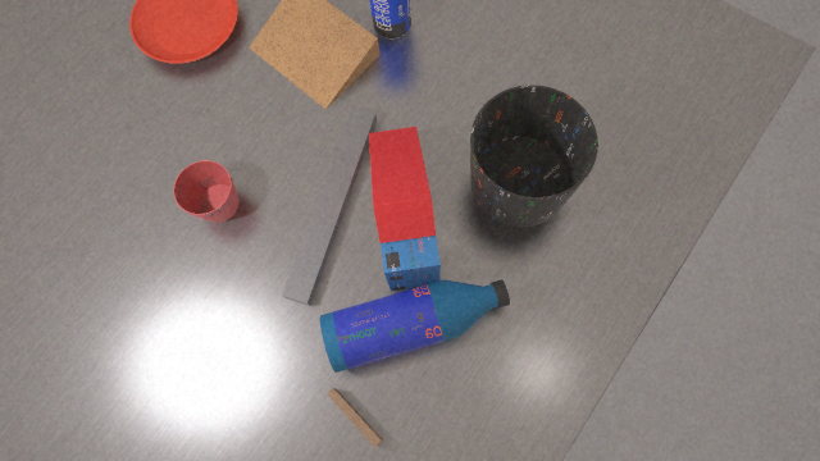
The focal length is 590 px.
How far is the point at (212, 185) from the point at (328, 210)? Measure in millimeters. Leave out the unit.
160

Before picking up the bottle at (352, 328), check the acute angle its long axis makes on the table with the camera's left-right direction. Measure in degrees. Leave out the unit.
16

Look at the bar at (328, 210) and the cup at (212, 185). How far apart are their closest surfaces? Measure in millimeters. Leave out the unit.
94

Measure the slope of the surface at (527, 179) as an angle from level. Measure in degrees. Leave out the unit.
0

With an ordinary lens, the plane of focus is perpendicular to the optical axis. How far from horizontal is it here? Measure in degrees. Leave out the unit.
18

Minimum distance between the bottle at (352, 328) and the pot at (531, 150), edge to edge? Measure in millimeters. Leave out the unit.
75

